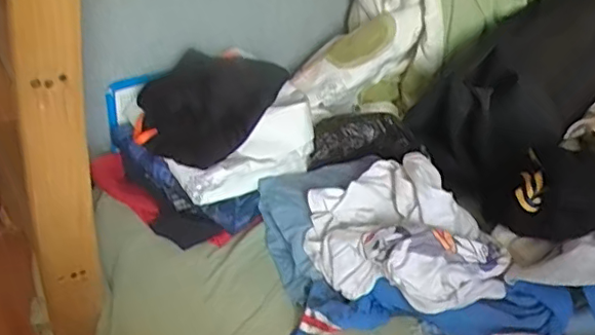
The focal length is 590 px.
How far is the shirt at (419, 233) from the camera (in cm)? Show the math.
Edges: (303, 248), (505, 248)
Physical size ≈ 25.8 cm
Size in the image = 505 - 303 = 202 px
Distance from the camera = focal length · physical size / size in the image = 590 · 25.8 / 202 = 75.4 cm
